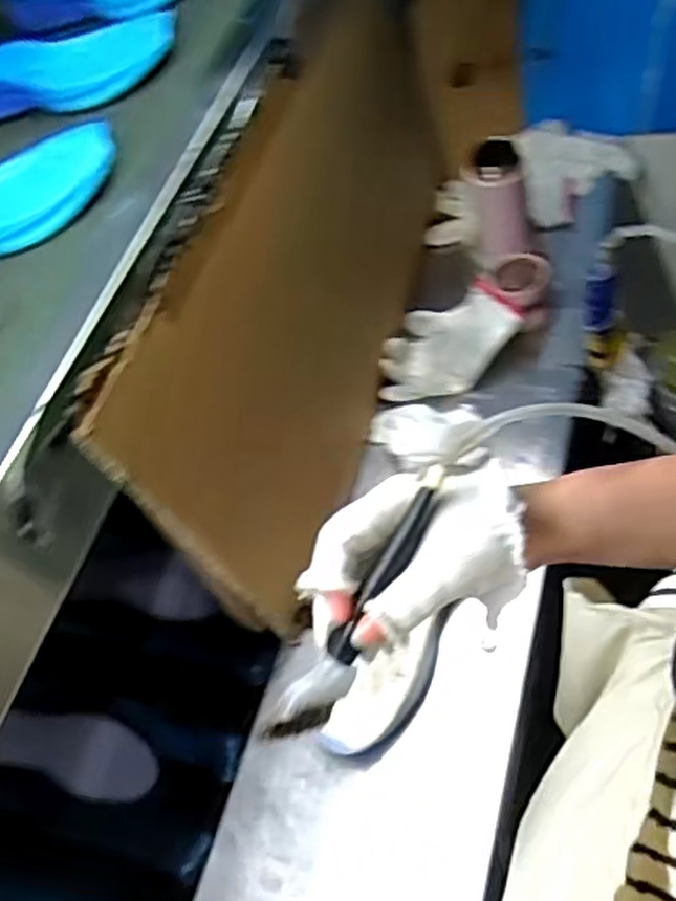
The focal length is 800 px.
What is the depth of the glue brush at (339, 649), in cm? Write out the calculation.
Edges: (442, 468), (266, 738)
Physical size parallel to the image plane ~ 16.3 cm
Size in pixels = sqrt((442 - 266)**2 + (738 - 468)**2) = 322 px
Distance from the camera = focal length * physical size / size in pixels = 800 * 16.3 / 322 = 40.5 cm
